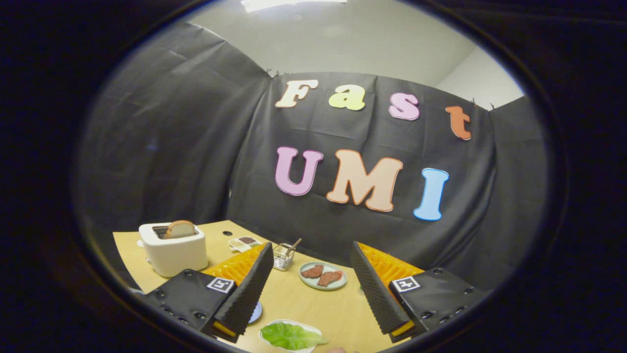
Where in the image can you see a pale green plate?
[323, 276]

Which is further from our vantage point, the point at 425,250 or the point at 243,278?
the point at 425,250

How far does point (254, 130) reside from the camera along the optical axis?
1.104 m

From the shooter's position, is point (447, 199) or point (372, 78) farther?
point (372, 78)

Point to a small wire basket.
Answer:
[283, 256]

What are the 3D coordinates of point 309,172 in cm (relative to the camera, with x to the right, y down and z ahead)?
(-4.6, -6.2, 90.1)

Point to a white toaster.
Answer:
[172,249]

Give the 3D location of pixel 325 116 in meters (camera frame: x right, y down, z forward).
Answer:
(0.048, -0.459, 0.907)

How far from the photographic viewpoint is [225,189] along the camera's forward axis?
1.041m

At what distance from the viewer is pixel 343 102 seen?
2.896 ft

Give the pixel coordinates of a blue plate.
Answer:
(255, 312)

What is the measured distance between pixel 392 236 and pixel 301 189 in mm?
580

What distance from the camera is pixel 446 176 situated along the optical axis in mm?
628

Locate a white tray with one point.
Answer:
[307, 327]

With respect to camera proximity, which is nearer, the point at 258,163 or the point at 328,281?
the point at 328,281

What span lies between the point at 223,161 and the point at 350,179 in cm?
87.6

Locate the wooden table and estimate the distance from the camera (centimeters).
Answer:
(304, 302), 39.1 centimeters

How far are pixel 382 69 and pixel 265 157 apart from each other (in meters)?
2.027

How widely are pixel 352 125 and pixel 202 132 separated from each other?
37.40 inches

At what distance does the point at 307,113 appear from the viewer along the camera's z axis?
956 millimetres

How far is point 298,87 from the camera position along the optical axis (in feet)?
3.359

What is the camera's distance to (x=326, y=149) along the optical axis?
0.880 meters

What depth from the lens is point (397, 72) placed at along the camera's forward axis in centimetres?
142.4
